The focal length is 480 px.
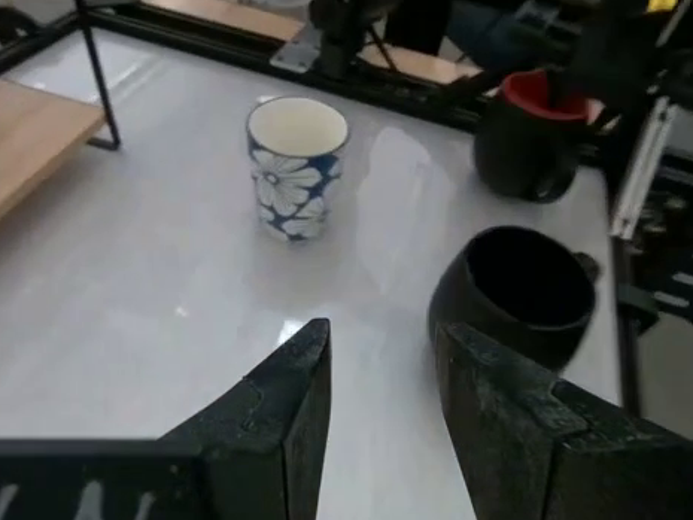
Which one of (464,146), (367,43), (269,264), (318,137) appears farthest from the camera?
(367,43)

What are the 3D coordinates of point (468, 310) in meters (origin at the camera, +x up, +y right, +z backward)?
(-0.032, 0.076, -0.304)

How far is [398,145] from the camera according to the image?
576 millimetres

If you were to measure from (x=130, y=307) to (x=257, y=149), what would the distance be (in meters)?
0.16

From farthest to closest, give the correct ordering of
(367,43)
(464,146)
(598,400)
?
(367,43) → (464,146) → (598,400)

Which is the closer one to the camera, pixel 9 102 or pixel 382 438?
pixel 382 438

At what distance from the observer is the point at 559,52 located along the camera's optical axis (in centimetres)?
43.0

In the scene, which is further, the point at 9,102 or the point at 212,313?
the point at 9,102

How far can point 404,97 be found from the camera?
61.3 centimetres

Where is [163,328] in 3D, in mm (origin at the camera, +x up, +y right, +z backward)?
(-54, -144, -375)

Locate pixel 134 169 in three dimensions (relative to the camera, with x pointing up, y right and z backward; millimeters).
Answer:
(93, -217, -489)

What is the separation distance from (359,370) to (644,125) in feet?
1.39

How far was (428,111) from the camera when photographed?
24.05 inches

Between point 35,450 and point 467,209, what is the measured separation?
509 millimetres

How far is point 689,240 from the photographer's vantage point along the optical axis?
0.61m

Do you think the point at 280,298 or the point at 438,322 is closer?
the point at 438,322

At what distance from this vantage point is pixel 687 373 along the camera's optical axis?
4.340 ft

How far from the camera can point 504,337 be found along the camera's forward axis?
11.62 inches

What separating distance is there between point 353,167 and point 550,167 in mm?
201

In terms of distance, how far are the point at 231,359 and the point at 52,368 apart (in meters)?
0.13

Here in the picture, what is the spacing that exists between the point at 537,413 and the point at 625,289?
0.45 meters

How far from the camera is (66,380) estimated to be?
336mm

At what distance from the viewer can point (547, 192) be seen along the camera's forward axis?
47.4cm
